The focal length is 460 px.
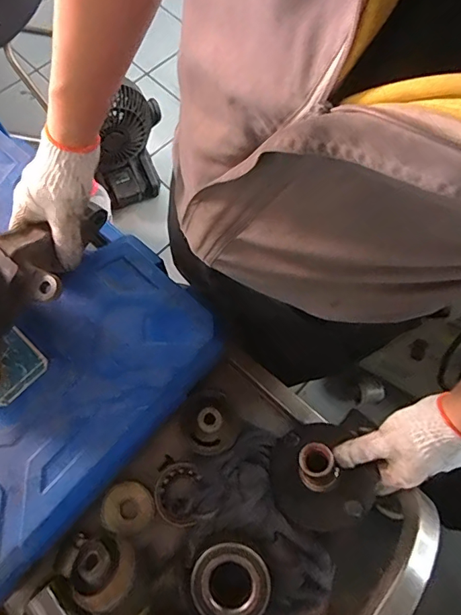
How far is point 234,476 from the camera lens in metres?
0.55

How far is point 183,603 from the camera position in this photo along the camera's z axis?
1.742ft

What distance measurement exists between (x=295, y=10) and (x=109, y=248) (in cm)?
38.3

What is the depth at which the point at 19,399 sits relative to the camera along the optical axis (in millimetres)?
476

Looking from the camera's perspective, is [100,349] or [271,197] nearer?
[271,197]

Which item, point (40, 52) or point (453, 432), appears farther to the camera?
point (40, 52)

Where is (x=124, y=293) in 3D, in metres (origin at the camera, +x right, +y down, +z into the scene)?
(-0.125, -0.018, 0.526)

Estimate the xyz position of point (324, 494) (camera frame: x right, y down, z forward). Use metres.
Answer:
(0.102, 0.207, 0.542)

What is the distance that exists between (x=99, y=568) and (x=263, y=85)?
0.48 meters

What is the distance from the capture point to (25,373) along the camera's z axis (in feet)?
1.59

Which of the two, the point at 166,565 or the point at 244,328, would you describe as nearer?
the point at 166,565

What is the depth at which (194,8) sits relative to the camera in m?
0.26

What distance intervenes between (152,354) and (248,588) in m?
0.26

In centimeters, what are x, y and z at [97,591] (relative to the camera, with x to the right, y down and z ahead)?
(-13.5, 28.1, 46.8)

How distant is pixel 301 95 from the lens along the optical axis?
22.2cm

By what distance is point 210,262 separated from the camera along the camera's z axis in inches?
15.72

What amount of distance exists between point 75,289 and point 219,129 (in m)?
0.30

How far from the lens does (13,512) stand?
0.44 metres

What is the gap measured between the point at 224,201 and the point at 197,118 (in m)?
0.06

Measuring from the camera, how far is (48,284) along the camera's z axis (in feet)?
1.42

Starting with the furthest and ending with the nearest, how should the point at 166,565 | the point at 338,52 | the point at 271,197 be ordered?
the point at 166,565
the point at 271,197
the point at 338,52

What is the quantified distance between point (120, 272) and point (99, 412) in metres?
0.16

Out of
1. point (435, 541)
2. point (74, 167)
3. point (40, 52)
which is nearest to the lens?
point (74, 167)
